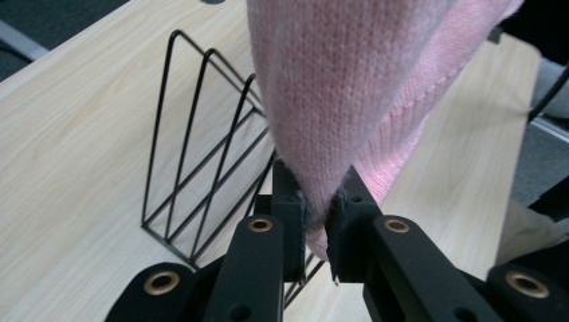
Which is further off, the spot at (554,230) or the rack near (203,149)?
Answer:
the spot at (554,230)
